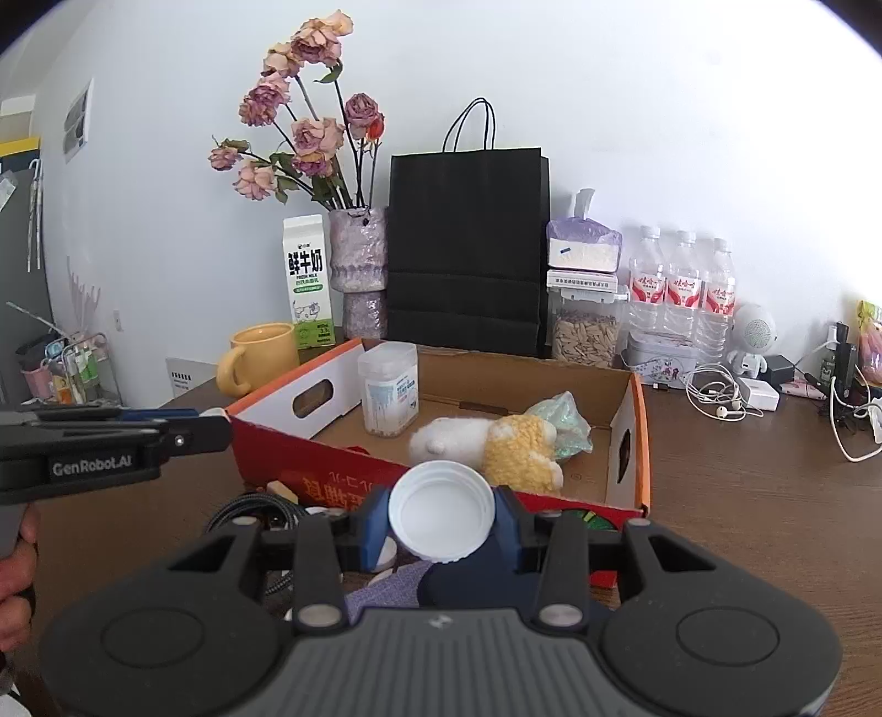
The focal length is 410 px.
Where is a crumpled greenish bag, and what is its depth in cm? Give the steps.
Pixel: (559, 419)
Edge pixels: (545, 399), (576, 454)
Apparent span = sqrt((576 - 545)**2 + (454 - 399)**2) = 63 px
Physical span ~ 5.7 cm
Depth = focal length * physical span / apparent span = 410 * 5.7 / 63 = 37.1 cm
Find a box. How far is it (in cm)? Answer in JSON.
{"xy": [639, 441], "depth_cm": 27.4}
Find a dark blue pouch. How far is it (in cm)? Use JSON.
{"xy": [468, 584], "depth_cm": 19.3}
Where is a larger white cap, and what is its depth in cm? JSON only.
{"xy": [441, 518], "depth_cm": 12.3}
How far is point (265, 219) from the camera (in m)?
0.832
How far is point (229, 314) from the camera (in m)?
0.993
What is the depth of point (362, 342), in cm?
50.6
